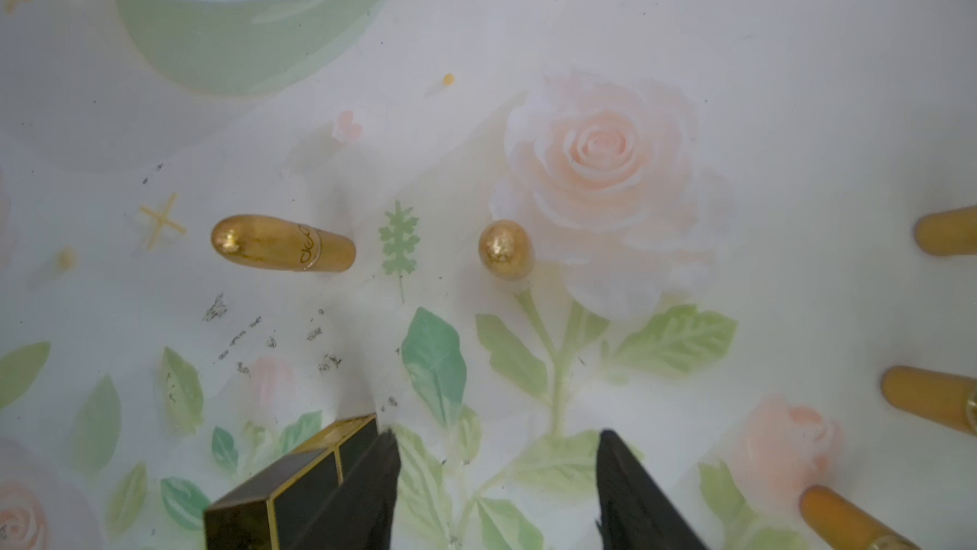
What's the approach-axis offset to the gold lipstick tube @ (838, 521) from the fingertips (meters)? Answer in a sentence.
Ignoring sideways offset, the gold lipstick tube @ (838, 521) is ahead of the fingertips along the tool axis by 0.019 meters.
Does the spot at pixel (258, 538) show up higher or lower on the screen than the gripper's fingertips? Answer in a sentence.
In the picture, the spot at pixel (258, 538) appears lower than the gripper's fingertips.
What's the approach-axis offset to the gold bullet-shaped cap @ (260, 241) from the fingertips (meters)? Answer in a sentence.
Ignoring sideways offset, the gold bullet-shaped cap @ (260, 241) is ahead of the fingertips along the tool axis by 0.054 meters.
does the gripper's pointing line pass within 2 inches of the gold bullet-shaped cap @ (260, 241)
No.
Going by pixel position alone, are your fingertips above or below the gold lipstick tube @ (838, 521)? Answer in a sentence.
In the frame, the fingertips are above the gold lipstick tube @ (838, 521).
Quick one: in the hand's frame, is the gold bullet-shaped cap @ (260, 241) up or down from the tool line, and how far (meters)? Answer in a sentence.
The gripper's vertical error to the gold bullet-shaped cap @ (260, 241), expressed in its own frame, is 0.028 meters up.
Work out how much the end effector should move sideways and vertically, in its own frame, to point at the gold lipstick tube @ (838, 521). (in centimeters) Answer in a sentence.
The sideways and vertical offset from the gripper's axis to the gold lipstick tube @ (838, 521) is 13.2 centimeters right and 6.7 centimeters down.
